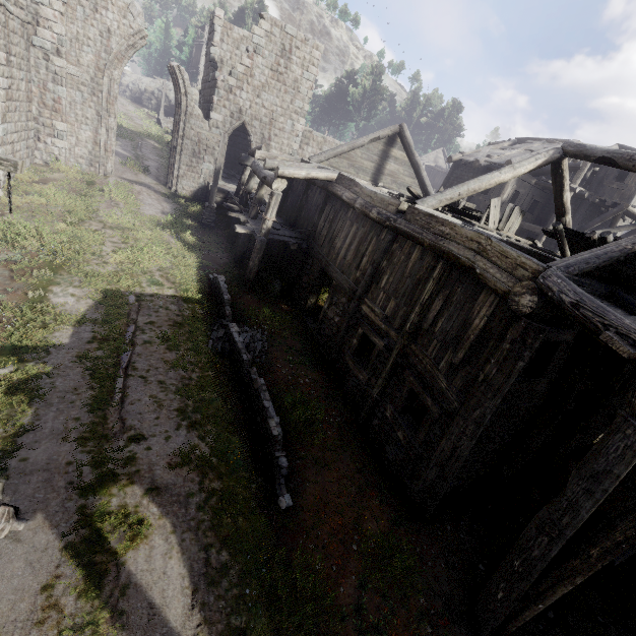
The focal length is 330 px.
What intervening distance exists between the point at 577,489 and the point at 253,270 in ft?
39.2

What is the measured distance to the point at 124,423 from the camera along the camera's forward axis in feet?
22.6

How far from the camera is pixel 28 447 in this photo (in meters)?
5.81

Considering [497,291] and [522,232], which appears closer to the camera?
[497,291]

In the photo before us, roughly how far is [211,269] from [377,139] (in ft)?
36.6

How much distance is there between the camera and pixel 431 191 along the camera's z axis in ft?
56.0

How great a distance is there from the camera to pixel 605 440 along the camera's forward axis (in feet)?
15.5

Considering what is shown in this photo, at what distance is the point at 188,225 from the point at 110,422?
13239mm

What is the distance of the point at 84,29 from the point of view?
52.3 ft

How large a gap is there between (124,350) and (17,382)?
2199 millimetres

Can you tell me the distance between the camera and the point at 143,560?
505cm

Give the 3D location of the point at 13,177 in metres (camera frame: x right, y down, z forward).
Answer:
(-13.82, -6.40, 14.68)

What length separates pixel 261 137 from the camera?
21656 mm

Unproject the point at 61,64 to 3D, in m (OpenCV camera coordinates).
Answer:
(-12.62, -12.47, 15.86)

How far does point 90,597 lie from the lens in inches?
178

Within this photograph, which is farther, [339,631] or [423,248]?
[423,248]

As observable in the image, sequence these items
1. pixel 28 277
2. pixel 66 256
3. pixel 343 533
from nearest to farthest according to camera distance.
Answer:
pixel 343 533, pixel 28 277, pixel 66 256

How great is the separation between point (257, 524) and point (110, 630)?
247cm

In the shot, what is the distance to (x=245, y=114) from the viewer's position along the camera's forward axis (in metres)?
20.6

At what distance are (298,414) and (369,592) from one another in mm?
3751

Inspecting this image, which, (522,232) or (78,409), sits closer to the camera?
(78,409)

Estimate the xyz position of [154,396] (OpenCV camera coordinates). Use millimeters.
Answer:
(-3855, 1857, 7684)

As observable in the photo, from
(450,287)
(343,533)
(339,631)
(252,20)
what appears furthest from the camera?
(252,20)
